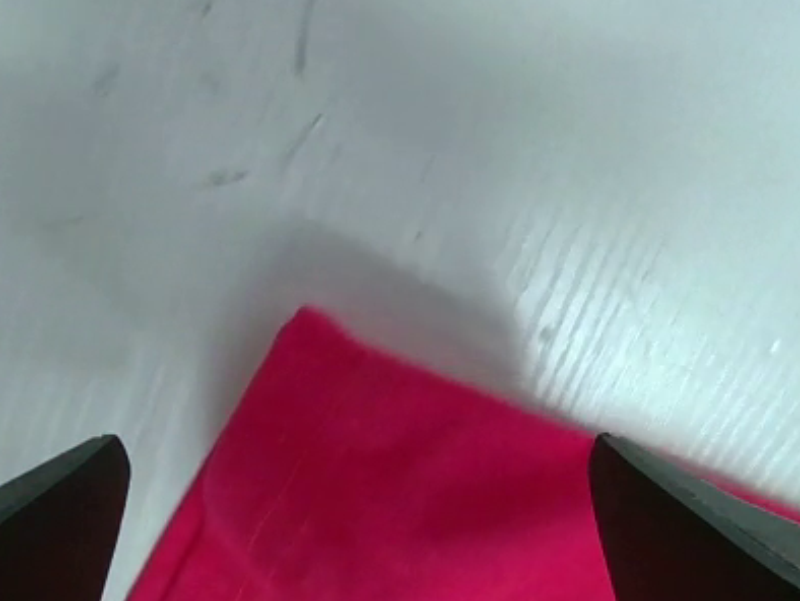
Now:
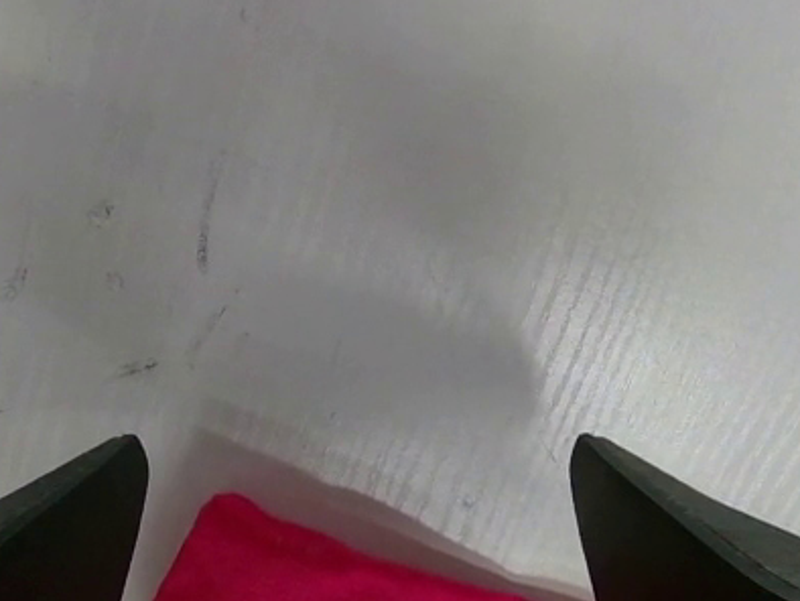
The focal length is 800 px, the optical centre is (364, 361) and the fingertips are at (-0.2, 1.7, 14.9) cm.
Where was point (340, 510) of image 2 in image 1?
[427, 322]
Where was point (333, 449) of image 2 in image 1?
[420, 264]
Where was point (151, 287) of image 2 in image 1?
[246, 90]
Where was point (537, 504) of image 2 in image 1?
[611, 342]
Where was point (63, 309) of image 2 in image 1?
[155, 111]
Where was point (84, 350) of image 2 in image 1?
[174, 156]
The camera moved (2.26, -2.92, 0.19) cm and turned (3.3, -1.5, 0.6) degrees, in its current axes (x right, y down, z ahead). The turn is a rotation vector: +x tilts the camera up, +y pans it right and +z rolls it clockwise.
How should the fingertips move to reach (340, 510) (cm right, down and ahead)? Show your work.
In image 1: (427, 322)
Lens distortion: small
With the camera's turn undone = (427, 322) rotated by (-3.3, 1.5, -0.6) degrees = (448, 367)
Shift in y = 367 − 510 = -143 px
Pixels from centre = 367 − 361 = 6 px
Depth = (focal length × move down − pixels from centre × move ahead) ÷ shift = (800 × (-2.92) − 6 × 0.19) ÷ (-143) = (-2336 − 1.14) ÷ (-143) = -2337.14 ÷ (-143) = 16.3 cm
Right of the camera = (x − centre x) × depth ÷ focal length = (340 − 364) × 16.3 ÷ 800 = -0.5 cm
Down from the camera = (y − centre y) × depth ÷ focal length = (510 − 361) × 16.3 ÷ 800 = 3.0 cm
Offset = (right, down, depth) − fingertips = (-0.5, 3.0, 16.3) − (-0.2, 1.7, 14.9) = (-0.3, 1.3, 1.4) cm
Between the fingers? no
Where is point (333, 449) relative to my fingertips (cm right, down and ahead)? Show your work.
In image 1: (420, 264)
Lens distortion: small
With the camera's turn undone = (420, 264) rotated by (-3.3, 1.5, -0.6) degrees = (440, 310)
Shift in y = 310 − 449 = -139 px
Pixels from centre = 310 − 361 = -51 px
Depth = (focal length × move down − pixels from centre × move ahead) ÷ shift = (800 × (-2.92) − (-51) × 0.19) ÷ (-139) = (-2336 − (-9.69)) ÷ (-139) = -2326.31 ÷ (-139) = 16.7 cm
Right of the camera = (x − centre x) × depth ÷ focal length = (333 − 364) × 16.7 ÷ 800 = -0.6 cm
Down from the camera = (y − centre y) × depth ÷ focal length = (449 − 361) × 16.7 ÷ 800 = 1.8 cm
Offset = (right, down, depth) − fingertips = (-0.6, 1.8, 16.7) − (-0.2, 1.7, 14.9) = (-0.4, 0.1, 1.8) cm
Between the fingers? maybe
